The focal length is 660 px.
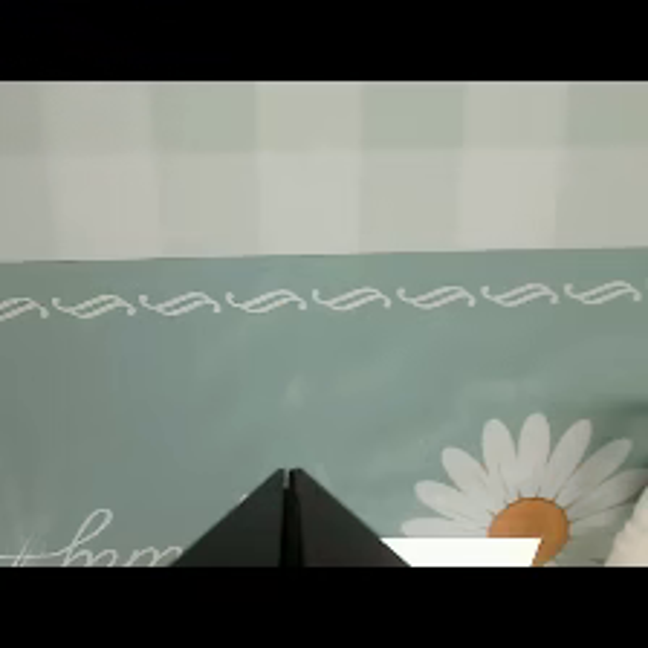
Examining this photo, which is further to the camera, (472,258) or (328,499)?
(472,258)

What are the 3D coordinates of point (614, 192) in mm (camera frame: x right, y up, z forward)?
(138, 70, 276)

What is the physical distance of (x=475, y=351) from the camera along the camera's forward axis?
29.5cm

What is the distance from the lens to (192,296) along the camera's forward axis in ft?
0.926

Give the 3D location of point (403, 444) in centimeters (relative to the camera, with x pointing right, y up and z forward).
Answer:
(5.7, -3.9, 30.7)

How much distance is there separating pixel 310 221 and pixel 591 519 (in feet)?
0.656

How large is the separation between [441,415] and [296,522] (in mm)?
152

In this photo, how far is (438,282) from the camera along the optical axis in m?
0.285

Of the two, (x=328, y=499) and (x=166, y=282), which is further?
(x=166, y=282)

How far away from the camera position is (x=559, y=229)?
280 mm

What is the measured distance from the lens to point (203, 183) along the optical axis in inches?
10.57

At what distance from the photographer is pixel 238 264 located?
0.916ft

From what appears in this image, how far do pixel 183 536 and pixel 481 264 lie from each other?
18.6 cm

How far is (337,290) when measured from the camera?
0.934 ft

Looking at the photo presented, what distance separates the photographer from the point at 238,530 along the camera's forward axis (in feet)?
0.483

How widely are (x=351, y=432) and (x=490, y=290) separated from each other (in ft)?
0.288

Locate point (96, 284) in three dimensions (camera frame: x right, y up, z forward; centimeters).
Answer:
(-7.8, 3.2, 27.9)

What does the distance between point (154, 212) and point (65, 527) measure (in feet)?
0.507

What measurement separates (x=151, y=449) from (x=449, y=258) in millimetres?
157

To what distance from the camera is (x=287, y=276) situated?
28.2 cm
